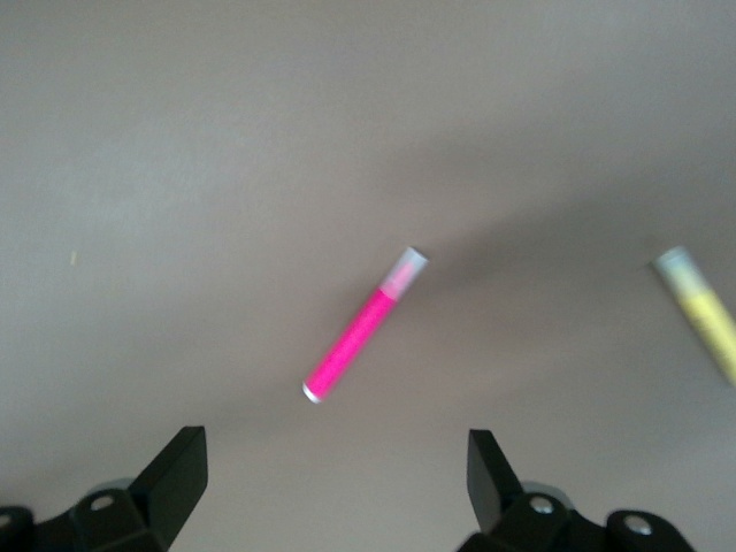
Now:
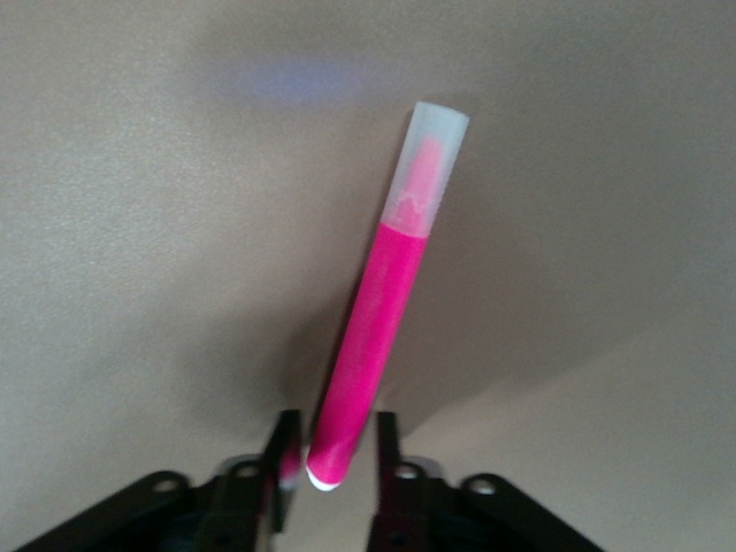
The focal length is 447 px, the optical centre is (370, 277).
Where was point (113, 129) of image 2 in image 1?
[292, 216]
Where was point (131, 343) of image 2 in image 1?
[259, 299]
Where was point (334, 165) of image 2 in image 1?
[371, 257]
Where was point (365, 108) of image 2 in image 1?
[391, 240]
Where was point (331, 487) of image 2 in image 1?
[317, 398]
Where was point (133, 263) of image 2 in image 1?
[276, 267]
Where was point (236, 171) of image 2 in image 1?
[332, 246]
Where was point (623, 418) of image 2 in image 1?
[465, 416]
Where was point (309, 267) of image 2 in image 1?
[346, 294]
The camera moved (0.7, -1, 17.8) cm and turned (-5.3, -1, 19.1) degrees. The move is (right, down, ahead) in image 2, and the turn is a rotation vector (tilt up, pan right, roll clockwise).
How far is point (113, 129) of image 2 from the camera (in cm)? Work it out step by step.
In image 1: (292, 216)
Lens distortion: small
Without the rotation = (292, 216) rotated by (5.3, 1, -19.1) degrees = (276, 202)
Shift in x = 276 − 113 = 163 px
Pixels from centre = 276 − 370 = -94 px
Depth = (focal length × move right − pixels from centre × move ahead) ÷ shift = (447 × 0.7 − (-94) × 17.8) ÷ 163 = (312.9 − (-1673.2)) ÷ 163 = 1986.1 ÷ 163 = 12.2 cm
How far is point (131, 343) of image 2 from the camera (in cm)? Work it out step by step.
In image 1: (259, 299)
Lens distortion: small
Without the rotation = (259, 299) rotated by (5.3, 1, -19.1) degrees = (274, 292)
Shift in x = 274 − 131 = 143 px
Pixels from centre = 274 − 370 = -96 px
Depth = (focal length × move right − pixels from centre × move ahead) ÷ shift = (447 × 0.7 − (-96) × 17.8) ÷ 143 = (312.9 − (-1708.8)) ÷ 143 = 2021.7 ÷ 143 = 14.1 cm
